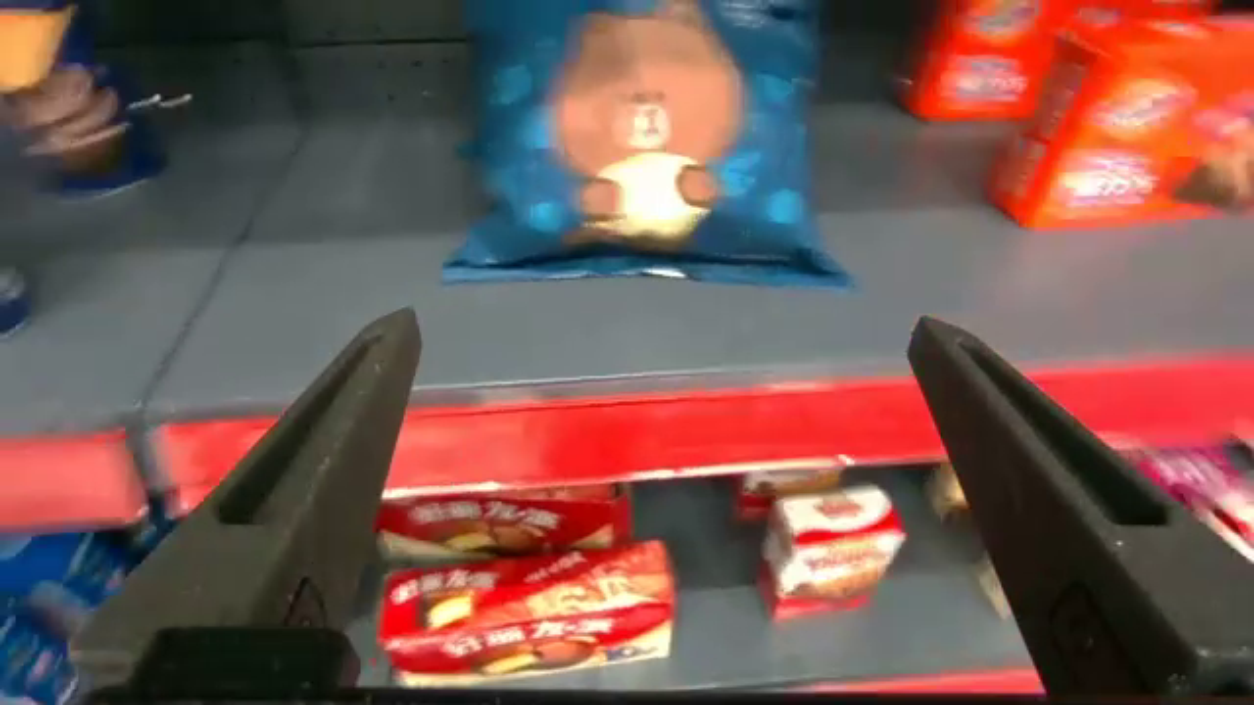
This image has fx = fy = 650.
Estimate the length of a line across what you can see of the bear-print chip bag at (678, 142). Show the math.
True span ≈ 16.1 cm
Edge pixels: (475, 142), (806, 142)
Span in the image = 806 − 475 = 331 px
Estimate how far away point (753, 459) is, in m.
0.301
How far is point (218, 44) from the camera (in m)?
0.425
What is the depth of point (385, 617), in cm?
49.8
